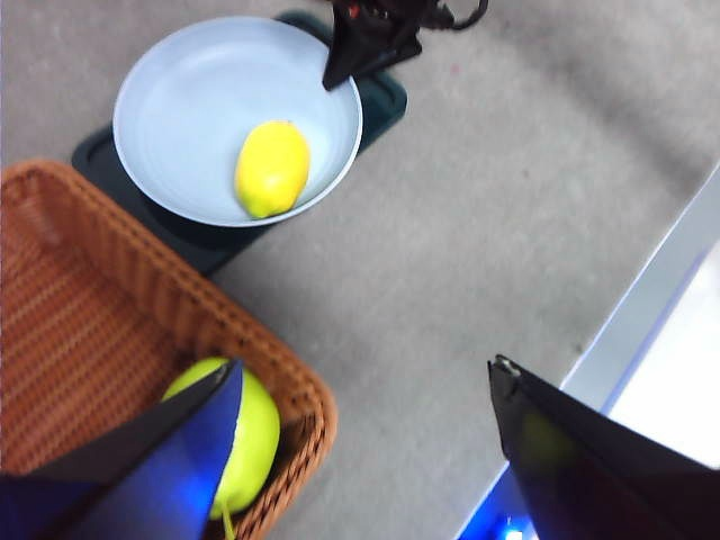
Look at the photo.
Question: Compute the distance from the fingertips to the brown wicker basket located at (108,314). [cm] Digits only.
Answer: 31.5

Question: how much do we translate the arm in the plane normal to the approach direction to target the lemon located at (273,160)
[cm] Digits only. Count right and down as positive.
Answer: [-7.3, -1.4]

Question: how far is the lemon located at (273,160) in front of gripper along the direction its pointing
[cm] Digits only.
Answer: 28.8

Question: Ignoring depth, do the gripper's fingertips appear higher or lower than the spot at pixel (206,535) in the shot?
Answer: higher

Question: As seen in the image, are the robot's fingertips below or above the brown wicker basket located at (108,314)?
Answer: below

